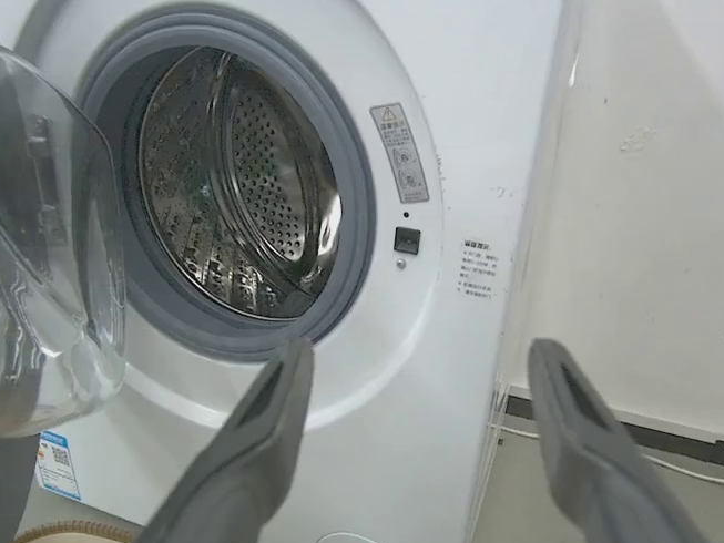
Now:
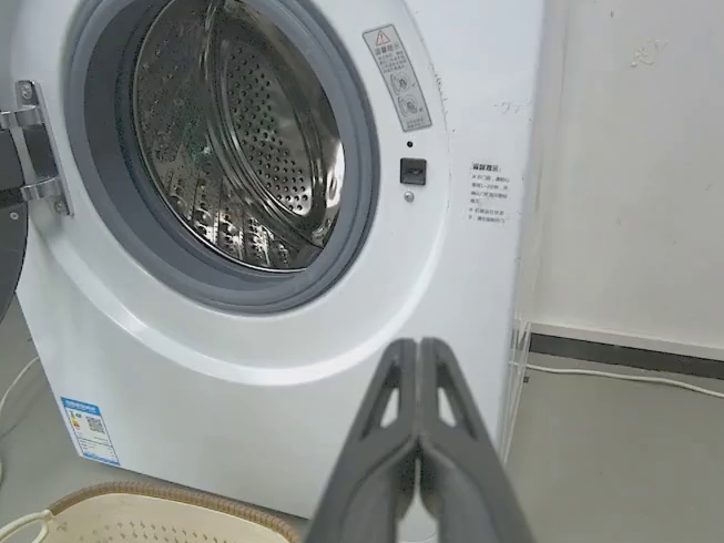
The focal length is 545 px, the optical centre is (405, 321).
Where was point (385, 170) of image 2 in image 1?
[380, 236]
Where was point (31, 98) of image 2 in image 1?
[39, 130]
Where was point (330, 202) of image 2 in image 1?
[322, 249]
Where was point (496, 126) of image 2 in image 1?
[489, 208]
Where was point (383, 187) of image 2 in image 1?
[376, 252]
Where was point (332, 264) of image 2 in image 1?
[320, 318]
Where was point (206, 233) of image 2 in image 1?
[196, 271]
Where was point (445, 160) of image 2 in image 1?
[438, 234]
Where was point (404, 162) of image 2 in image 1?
[399, 231]
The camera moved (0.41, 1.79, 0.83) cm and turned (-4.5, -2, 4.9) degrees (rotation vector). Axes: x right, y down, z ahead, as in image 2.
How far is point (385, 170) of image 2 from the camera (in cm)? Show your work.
Same point in image 1: (380, 236)
Lens distortion: small
Without the rotation = (380, 236) rotated by (4.5, 2, -4.9) degrees = (390, 193)
Parallax in y = 193 − 170 = 23 px
Pixels from centre = 193 − 321 = -128 px
Depth = (focal length × move down − pixels from centre × move ahead) / parallax = (545 × 1.79 − (-128) × 0.83) / 23 = (975.55 − (-106.24)) / 23 = 1081.79 / 23 = 47.0 cm
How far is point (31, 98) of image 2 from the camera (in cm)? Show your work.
Same point in image 1: (39, 130)
Lens distortion: too large to triangulate
Depth ≈ 54.5 cm
